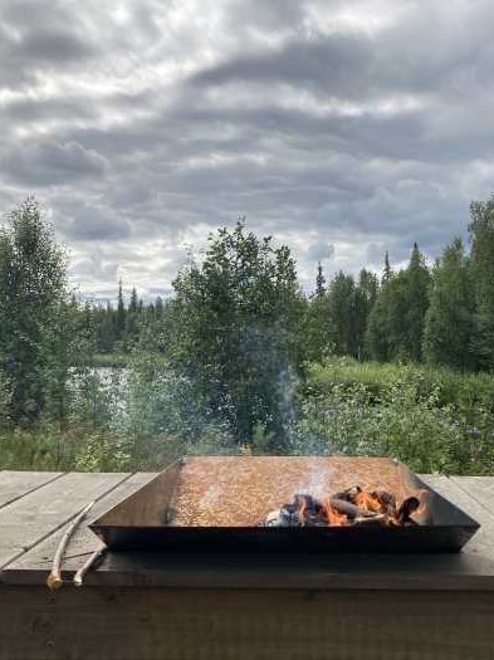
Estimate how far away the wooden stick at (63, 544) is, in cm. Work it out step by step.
Edges: (87, 504), (51, 589)
Physical span: about 22.0 cm
Span in pixels = sqrt((87 - 51)^2 + (589 - 504)^2) = 92 px
Focal length: about 630 px
Depth = focal length * physical span / span in pixels = 630 * 22.0 / 92 = 150.7 cm
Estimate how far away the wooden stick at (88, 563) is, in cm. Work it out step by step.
Edges: (105, 544), (74, 585)
Physical span: about 12.0 cm
Span in pixels = sqrt((105 - 74)^2 + (585 - 544)^2) = 51 px
Depth = focal length * physical span / span in pixels = 630 * 12.0 / 51 = 148.2 cm
